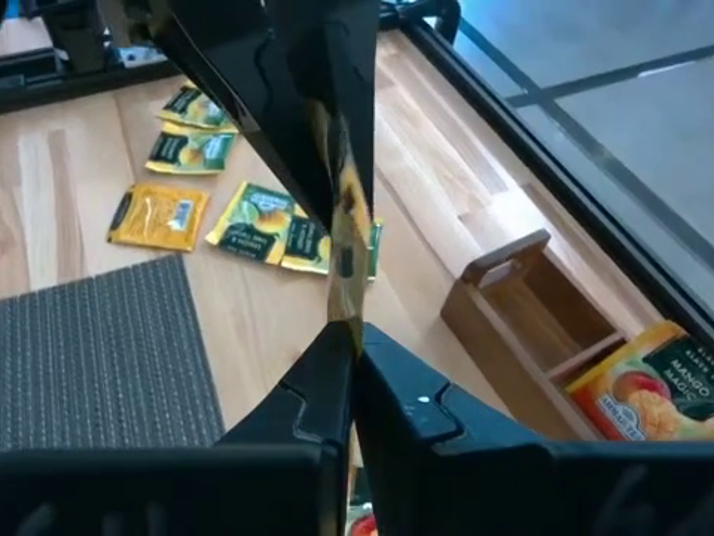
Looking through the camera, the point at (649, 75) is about 211.5 centimeters away.
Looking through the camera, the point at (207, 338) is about 34.6 centimeters away.
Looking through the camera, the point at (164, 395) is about 31.9 centimeters away.
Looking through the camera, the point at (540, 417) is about 31.8 centimeters away.
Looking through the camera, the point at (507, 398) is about 33.9 centimeters away.
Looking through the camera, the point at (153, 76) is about 50.6 centimeters away.
